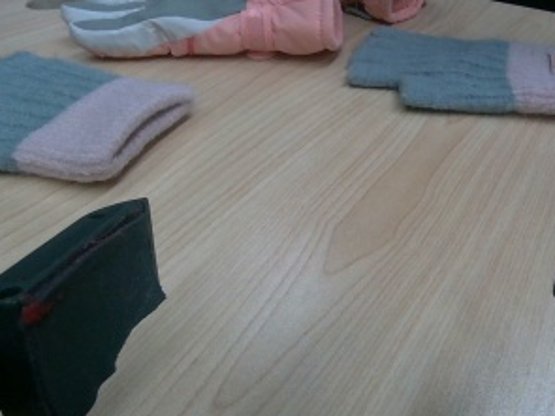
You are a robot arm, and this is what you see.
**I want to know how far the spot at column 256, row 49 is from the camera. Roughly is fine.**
About 29 centimeters

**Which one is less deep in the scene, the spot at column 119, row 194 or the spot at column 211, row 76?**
The spot at column 119, row 194

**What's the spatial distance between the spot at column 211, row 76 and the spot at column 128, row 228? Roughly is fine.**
About 22 centimeters

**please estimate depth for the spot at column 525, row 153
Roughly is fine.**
About 20 centimeters

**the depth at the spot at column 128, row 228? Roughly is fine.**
About 8 centimeters

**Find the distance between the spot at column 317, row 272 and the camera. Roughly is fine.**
About 16 centimeters

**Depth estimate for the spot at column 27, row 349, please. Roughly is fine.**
About 6 centimeters

